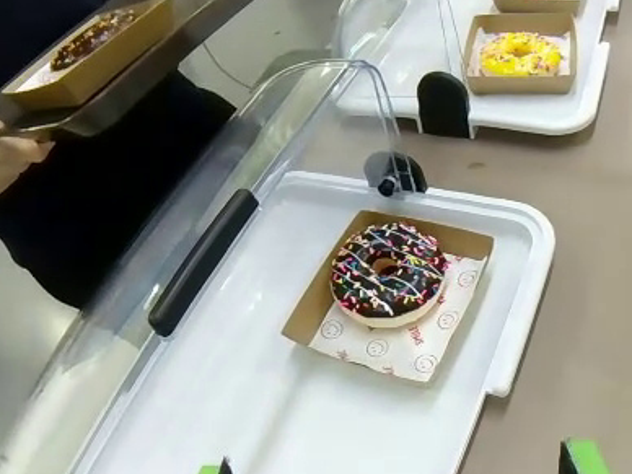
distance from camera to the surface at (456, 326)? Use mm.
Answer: 435 millimetres
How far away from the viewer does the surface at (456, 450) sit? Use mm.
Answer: 377 millimetres
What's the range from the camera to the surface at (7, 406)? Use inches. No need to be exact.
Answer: 70 inches
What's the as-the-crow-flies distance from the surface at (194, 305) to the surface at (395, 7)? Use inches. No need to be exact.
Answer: 14 inches
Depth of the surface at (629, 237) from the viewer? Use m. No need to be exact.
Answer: 0.47 metres
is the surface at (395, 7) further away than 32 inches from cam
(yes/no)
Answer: No
